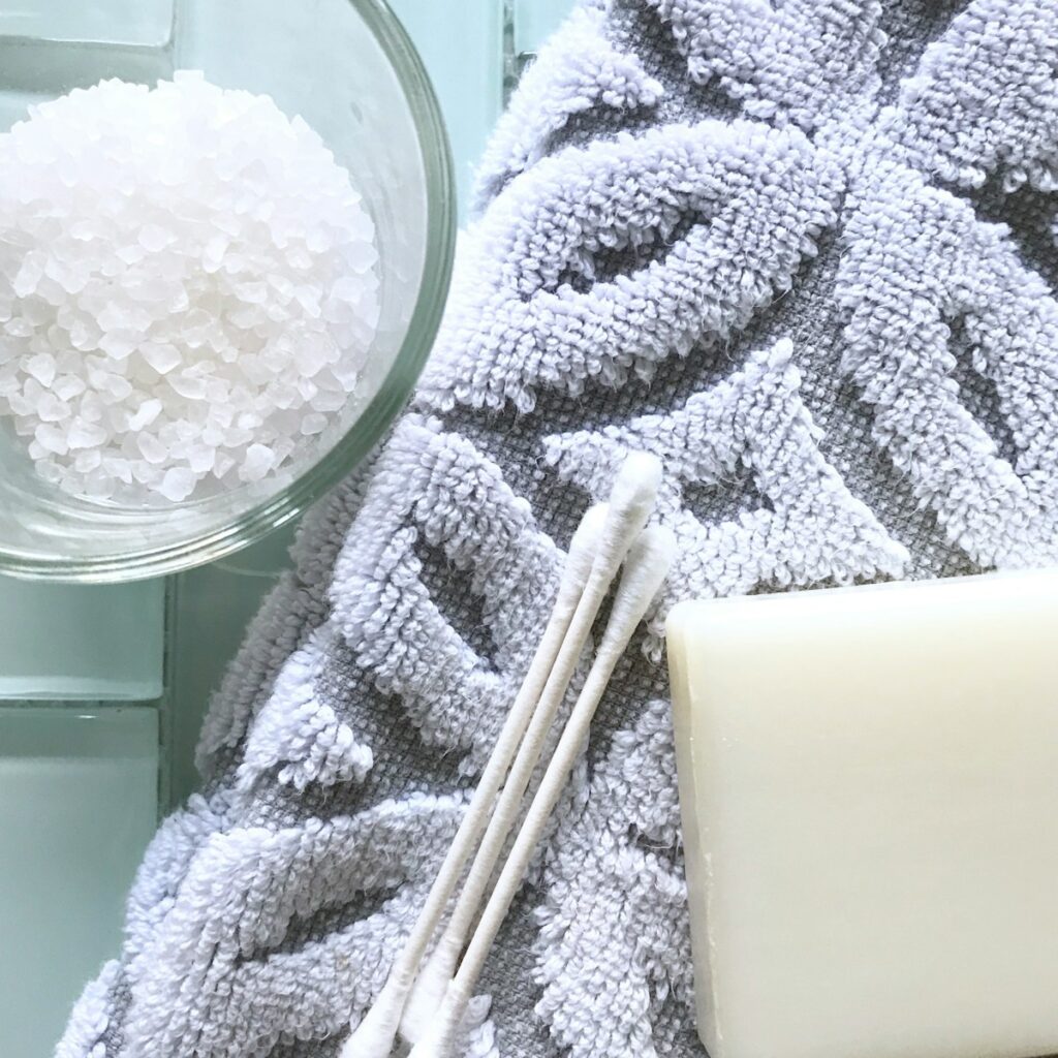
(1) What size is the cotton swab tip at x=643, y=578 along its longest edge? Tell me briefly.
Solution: I'd put the cotton swab tip at x=643, y=578 at 14 mm.
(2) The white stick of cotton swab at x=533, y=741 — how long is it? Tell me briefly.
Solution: That's around 73 mm.
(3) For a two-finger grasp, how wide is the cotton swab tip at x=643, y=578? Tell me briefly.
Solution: Around 5 mm across.
